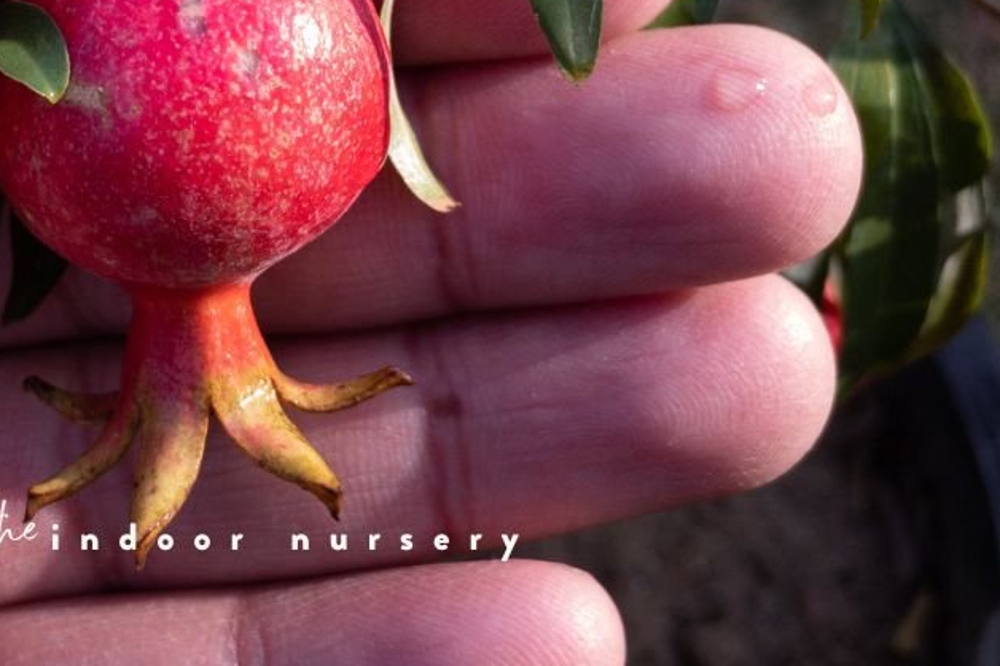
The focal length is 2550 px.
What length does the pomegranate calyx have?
about 1.1 inches

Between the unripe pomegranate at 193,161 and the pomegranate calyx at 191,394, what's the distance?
about 0.9 inches

